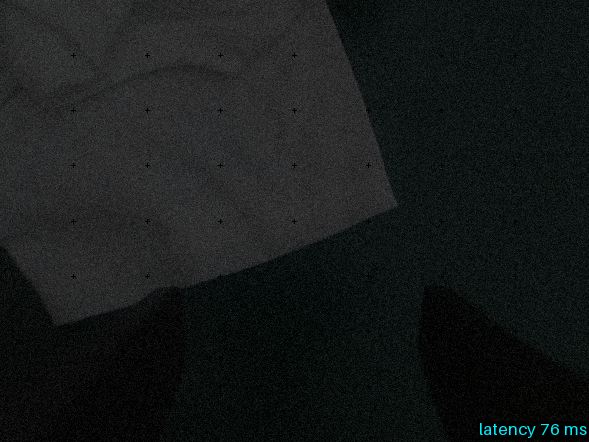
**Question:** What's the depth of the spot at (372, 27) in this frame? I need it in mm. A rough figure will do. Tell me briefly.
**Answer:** 258 mm or so.

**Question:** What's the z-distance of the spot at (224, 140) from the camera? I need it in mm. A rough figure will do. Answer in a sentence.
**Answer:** Its depth is about 244 mm.

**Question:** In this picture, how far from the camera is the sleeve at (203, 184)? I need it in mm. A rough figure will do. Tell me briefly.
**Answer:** Looks like 240 mm.

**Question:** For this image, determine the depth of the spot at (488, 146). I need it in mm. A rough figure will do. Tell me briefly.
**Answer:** Roughly 252 mm from the viewpoint.

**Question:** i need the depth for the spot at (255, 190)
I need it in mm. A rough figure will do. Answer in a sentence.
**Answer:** Its depth is about 241 mm.

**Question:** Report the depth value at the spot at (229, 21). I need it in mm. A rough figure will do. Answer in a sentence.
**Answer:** It's about 254 mm away.

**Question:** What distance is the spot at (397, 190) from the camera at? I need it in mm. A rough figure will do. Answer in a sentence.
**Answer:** The depth is 246 mm.

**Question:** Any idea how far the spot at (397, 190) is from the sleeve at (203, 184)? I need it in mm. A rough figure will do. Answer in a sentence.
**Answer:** My estimate is 104 mm.

